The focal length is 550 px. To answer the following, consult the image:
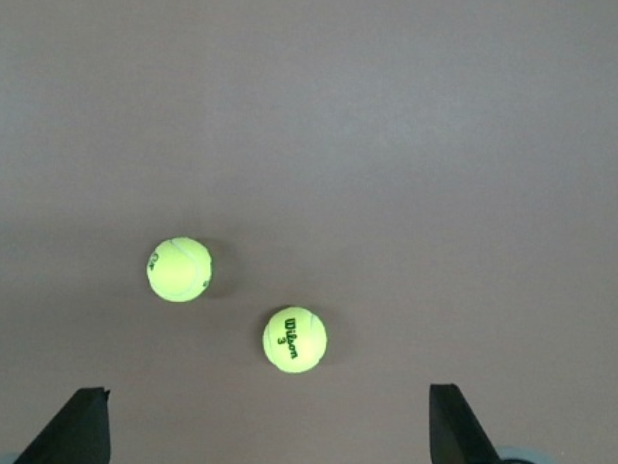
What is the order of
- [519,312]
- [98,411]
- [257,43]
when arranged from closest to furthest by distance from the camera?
[98,411], [257,43], [519,312]

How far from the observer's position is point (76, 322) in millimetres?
620

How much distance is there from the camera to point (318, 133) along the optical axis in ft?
1.955

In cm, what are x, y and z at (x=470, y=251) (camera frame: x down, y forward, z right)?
(2.2, 62.1, 18.2)

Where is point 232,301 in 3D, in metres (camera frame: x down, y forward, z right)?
(0.077, 0.623, -0.087)

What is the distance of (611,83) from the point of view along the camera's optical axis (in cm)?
59.6

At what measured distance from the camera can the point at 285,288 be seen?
62.2cm

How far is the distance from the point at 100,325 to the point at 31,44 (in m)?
0.318

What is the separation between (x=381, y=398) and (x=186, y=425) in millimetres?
227

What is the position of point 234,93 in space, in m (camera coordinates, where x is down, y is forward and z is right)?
(-0.151, 0.587, -0.081)

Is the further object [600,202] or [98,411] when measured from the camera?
[600,202]

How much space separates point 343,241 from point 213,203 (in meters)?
0.151

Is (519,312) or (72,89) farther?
(519,312)

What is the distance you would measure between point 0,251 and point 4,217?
0.039 meters

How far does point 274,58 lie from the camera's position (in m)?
0.582

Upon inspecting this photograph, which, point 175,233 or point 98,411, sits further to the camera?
point 175,233

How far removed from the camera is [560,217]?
61.7 centimetres

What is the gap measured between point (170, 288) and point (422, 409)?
0.324 meters

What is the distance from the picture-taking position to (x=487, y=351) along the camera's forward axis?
2.097 ft

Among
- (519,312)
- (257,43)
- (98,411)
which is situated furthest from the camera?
(519,312)

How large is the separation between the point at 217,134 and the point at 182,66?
82mm

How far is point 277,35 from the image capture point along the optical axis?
578 mm

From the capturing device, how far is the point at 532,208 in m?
0.615
